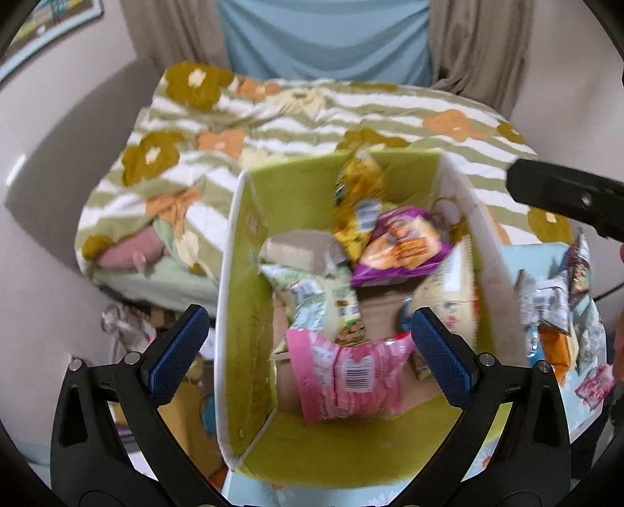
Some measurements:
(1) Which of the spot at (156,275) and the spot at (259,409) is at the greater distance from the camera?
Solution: The spot at (156,275)
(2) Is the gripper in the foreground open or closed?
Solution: The gripper is open.
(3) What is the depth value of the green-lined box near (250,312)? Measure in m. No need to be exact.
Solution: 0.21 metres
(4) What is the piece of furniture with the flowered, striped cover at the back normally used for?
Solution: It is a bed, normally used for sleeping or resting.
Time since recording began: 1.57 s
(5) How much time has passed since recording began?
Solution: 1.57 s
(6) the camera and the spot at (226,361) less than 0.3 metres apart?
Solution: Yes
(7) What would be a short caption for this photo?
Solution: Robot gripper above a box of snacks
